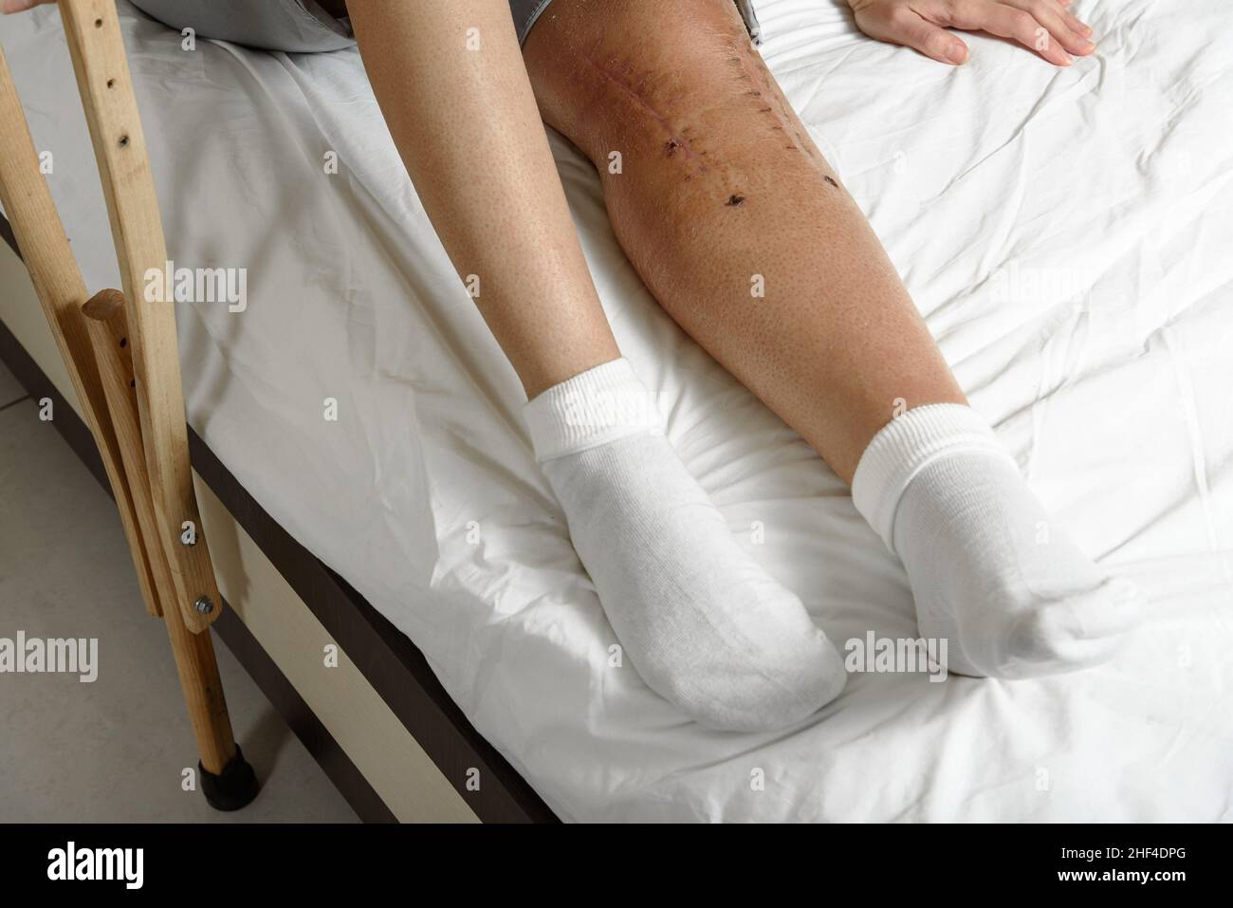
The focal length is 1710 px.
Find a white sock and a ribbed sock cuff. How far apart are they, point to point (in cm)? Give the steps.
White sock: pixel (674, 563), depth ≈ 86.8 cm
Ribbed sock cuff: pixel (913, 456), depth ≈ 87.0 cm
Offset in the image plane ≈ 13.3 cm
Depth offset = 87.0 - 86.8 = 0.2 cm
Total distance = √(offset in the image plane² + depth offset²) = √(13.3² + 0.2²) = 13.3 cm
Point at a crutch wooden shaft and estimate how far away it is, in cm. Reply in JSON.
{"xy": [134, 464], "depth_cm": 107.5}
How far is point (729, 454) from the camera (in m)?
0.96
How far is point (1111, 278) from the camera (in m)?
1.04
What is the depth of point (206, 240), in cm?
108.0
